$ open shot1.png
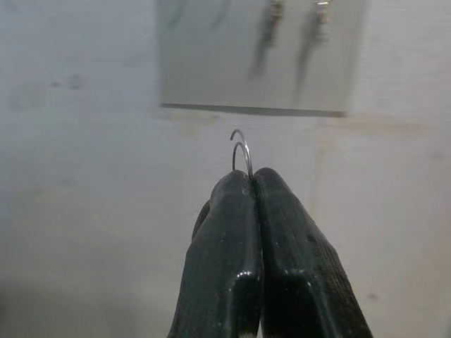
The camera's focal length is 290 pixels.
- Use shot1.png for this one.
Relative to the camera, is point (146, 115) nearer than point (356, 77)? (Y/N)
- N
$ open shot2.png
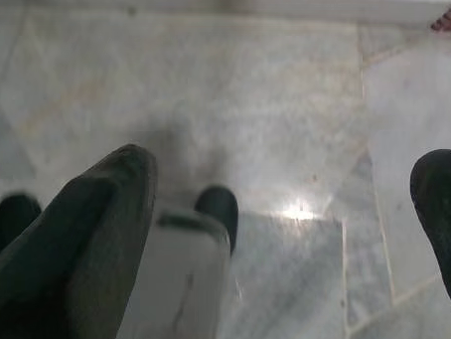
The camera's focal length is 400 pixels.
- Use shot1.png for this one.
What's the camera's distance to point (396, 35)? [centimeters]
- around 38.4 centimeters
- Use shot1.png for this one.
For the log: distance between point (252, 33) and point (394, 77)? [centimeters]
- around 21.0 centimeters
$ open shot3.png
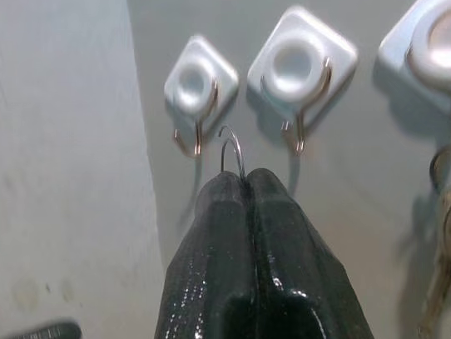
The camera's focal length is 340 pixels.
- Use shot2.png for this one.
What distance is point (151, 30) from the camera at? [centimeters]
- around 65.8 centimeters
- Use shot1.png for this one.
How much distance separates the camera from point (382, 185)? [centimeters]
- around 47.3 centimeters
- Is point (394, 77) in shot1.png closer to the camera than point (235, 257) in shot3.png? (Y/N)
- N
